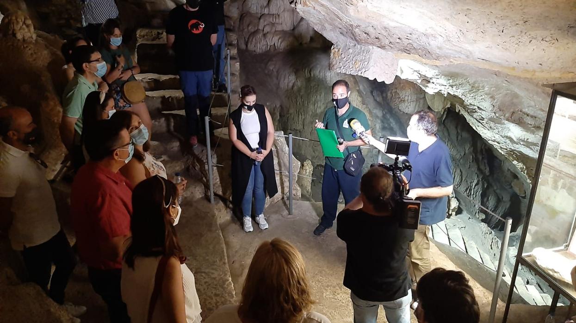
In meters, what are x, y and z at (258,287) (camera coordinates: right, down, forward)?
(-0.12, 0.53, 1.75)

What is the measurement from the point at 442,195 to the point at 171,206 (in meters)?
2.39

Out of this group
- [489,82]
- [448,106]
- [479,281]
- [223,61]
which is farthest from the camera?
[448,106]

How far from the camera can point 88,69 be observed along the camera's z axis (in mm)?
3646

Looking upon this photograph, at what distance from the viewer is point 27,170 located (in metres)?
2.81

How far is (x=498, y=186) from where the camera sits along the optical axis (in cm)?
975

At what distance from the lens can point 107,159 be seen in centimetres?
250

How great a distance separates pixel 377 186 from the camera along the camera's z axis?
2441mm

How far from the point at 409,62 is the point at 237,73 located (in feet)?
9.70

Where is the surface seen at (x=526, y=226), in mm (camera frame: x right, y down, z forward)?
(1845, 499, 3199)

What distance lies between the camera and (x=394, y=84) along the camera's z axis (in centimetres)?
937

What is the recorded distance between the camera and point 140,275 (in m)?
1.96

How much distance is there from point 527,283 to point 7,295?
317 inches

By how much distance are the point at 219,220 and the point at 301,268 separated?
3.49 metres

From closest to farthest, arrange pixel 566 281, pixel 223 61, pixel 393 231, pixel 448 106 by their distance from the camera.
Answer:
pixel 393 231 → pixel 566 281 → pixel 223 61 → pixel 448 106

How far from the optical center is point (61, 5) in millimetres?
7406

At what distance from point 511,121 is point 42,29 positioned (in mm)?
7649

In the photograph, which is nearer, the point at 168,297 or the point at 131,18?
the point at 168,297

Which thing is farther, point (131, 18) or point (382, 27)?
point (131, 18)

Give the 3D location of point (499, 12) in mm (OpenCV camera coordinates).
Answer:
(1178, -827, 2301)

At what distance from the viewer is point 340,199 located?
965cm

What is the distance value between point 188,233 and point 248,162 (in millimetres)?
1026

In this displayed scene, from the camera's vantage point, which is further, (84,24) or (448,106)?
(448,106)
